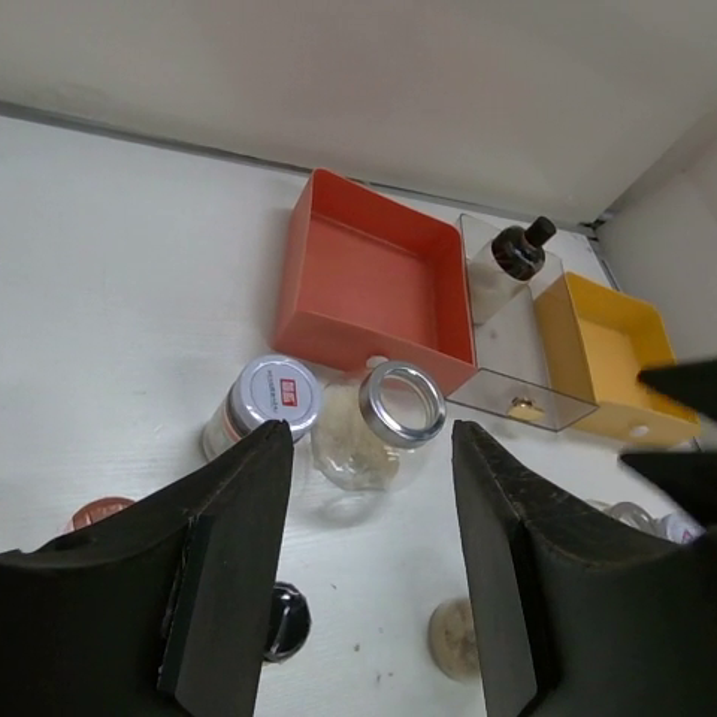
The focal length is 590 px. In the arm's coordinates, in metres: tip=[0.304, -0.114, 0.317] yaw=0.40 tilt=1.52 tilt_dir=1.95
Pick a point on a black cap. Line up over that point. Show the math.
Black cap: pixel (289, 631)
Spot straight below the gripper: (150, 642)
Error right in the image ≈ 0.055 m
Error up in the image ≈ -0.006 m
Image right, in the arm's axes = (cos(yaw), sin(yaw)) = (cos(0.40), sin(0.40)) = (0.921, 0.389)
Image up, in the arm's axes = (-sin(yaw), cos(yaw)) = (-0.389, 0.921)
Move = error right × image right + error up × image up = 0.055 × (0.921, 0.389) + (-0.006) × (-0.389, 0.921) = (0.053, 0.016) m
Goal = tip + move = (0.304, -0.114) + (0.053, 0.016) = (0.357, -0.098) m
Length of the move = √(0.053² + 0.016²) = 0.055 m
Already lined up (within 0.02 m)? 0.055 ≥ 0.02, so no
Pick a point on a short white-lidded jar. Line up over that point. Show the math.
Short white-lidded jar: pixel (275, 389)
Spot straight below the gripper: (150, 642)
Error right in the image ≈ 0.031 m
Error up in the image ≈ 0.145 m
Image right, in the arm's axes = (cos(yaw), sin(yaw)) = (cos(0.40), sin(0.40)) = (0.921, 0.389)
Image up, in the arm's axes = (-sin(yaw), cos(yaw)) = (-0.389, 0.921)
Move = error right × image right + error up × image up = 0.031 × (0.921, 0.389) + 0.145 × (-0.389, 0.921) = (-0.028, 0.146) m
Goal = tip + move = (0.304, -0.114) + (-0.028, 0.146) = (0.276, 0.032) m
Length of the move = √((-0.028)² + 0.146²) = 0.149 m
Already lined up (within 0.02 m)? 0.149 ≥ 0.02, so no
